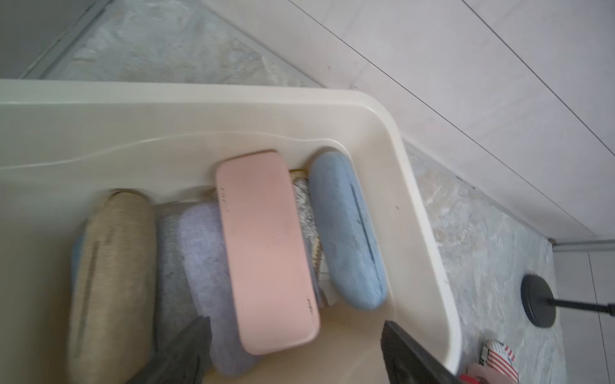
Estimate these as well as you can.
the light blue case at [346, 232] left/right of gripper = right
the lilac case at [207, 266] side-to-side offset (centimeters) = 8.9 to the left
left/right shift for the pink case at [267, 249] (centimeters) = 2.8 to the left
end effector to the lilac case at [207, 266] axial (centimeters) = 9.6
